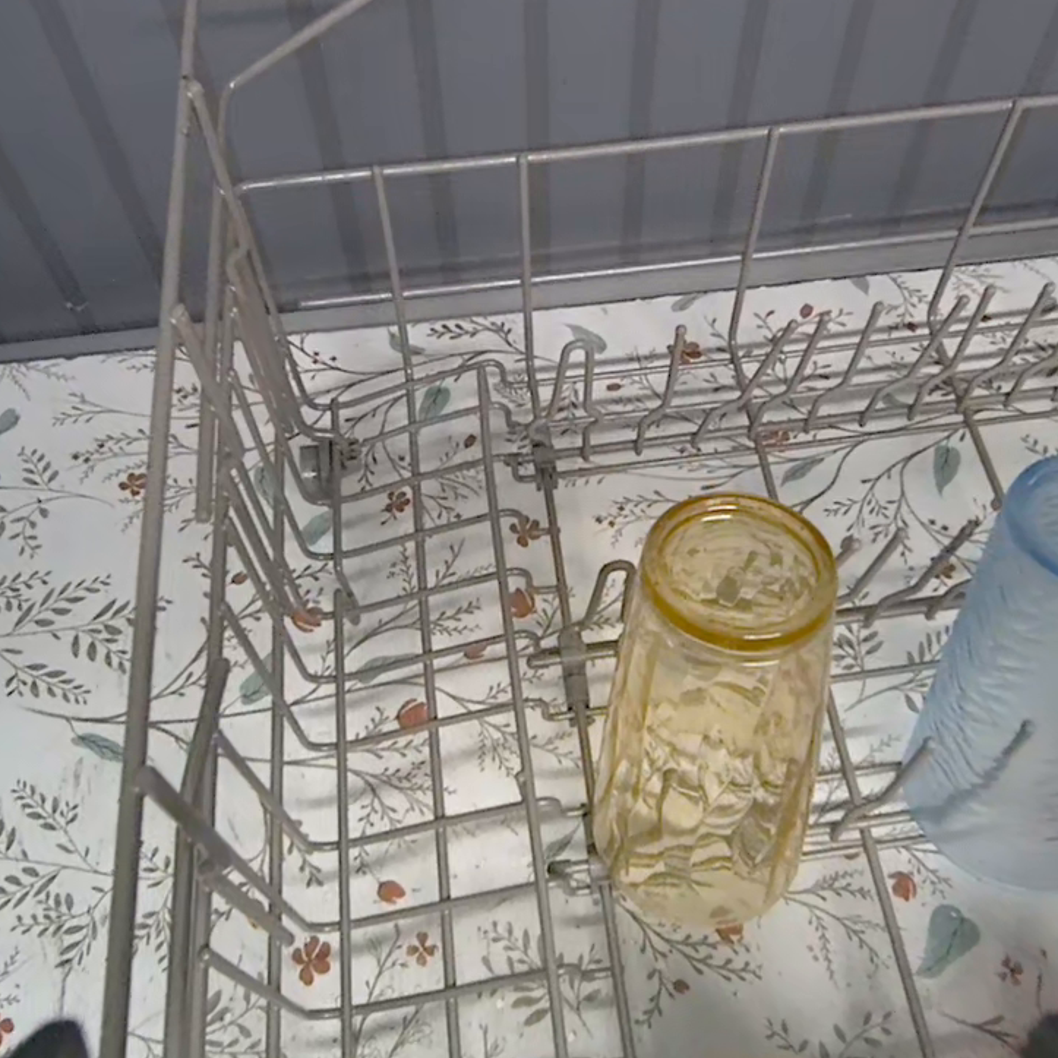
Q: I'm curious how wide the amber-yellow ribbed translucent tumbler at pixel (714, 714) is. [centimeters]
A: That'd be about 7.0 centimeters.
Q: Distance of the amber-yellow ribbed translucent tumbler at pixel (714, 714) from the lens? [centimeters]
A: Estimated at 30.1 centimeters.
